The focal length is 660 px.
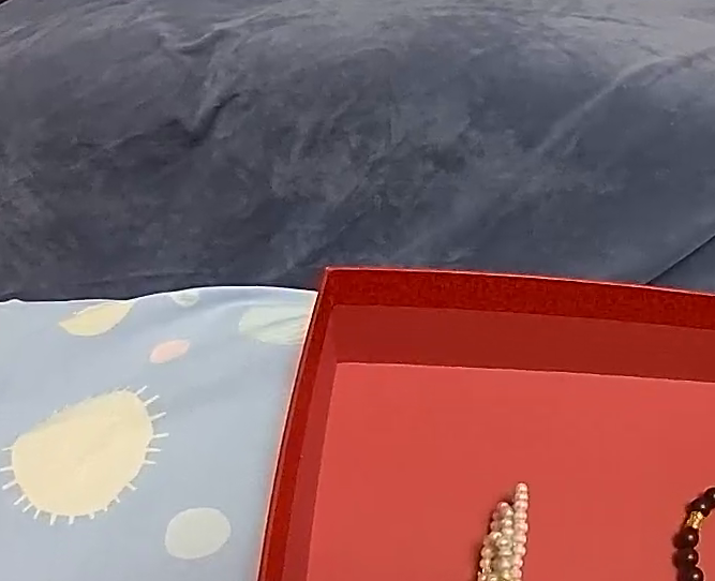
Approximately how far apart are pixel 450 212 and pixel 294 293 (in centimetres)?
40.9

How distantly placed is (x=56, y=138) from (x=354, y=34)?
359mm

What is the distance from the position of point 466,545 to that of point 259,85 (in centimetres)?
58.3

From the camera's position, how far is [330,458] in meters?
0.243

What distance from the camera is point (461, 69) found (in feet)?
2.167

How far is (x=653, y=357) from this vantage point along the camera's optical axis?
0.261 metres

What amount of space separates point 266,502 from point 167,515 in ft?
0.123

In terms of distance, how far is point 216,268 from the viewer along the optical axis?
0.778 meters

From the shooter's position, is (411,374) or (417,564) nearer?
(417,564)

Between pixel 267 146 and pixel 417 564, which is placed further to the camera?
pixel 267 146

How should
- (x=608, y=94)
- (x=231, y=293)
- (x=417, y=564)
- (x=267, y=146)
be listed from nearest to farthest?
(x=417, y=564)
(x=231, y=293)
(x=608, y=94)
(x=267, y=146)

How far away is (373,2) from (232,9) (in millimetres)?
172

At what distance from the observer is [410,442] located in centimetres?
24.7

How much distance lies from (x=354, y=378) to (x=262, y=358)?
4.2 centimetres

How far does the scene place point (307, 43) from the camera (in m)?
0.681

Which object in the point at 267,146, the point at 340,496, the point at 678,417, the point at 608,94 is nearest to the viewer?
the point at 340,496

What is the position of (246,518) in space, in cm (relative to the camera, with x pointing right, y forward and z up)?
(-4.2, 22.4, -7.7)

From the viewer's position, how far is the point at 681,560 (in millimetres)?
195

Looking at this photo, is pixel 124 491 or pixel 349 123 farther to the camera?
pixel 349 123

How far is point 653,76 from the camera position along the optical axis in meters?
0.638

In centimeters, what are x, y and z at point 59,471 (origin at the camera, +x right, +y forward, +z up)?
(-12.3, 24.2, -6.3)

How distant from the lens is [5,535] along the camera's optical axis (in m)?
0.221

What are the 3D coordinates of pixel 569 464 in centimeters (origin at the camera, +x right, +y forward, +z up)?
(8.0, 23.5, -6.5)
